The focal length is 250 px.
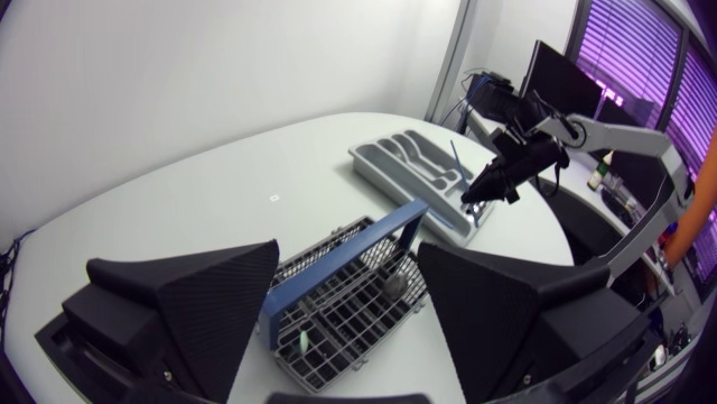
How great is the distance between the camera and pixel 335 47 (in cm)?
74.8

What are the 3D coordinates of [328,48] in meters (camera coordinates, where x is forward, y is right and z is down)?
(0.734, -0.061, -0.431)

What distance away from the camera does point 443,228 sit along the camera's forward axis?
0.493m

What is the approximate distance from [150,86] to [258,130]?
36.6cm

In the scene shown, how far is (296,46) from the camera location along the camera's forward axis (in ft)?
2.134

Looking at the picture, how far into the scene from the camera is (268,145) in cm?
68.6

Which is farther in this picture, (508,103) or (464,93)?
(464,93)

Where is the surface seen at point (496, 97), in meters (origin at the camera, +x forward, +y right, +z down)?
(1.168, 0.818, -0.472)

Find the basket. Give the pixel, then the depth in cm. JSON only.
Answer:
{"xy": [335, 320], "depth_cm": 25.0}

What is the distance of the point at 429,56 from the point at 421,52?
9.6cm

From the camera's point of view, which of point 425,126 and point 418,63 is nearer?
point 425,126

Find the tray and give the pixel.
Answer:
(409,157)

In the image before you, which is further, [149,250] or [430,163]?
[430,163]

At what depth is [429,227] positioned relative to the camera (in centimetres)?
52.8

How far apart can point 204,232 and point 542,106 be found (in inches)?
25.22

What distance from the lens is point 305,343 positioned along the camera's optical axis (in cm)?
20.8

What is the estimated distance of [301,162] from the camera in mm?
650

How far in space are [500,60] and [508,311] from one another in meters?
2.358

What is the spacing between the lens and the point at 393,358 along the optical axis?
31.5 cm
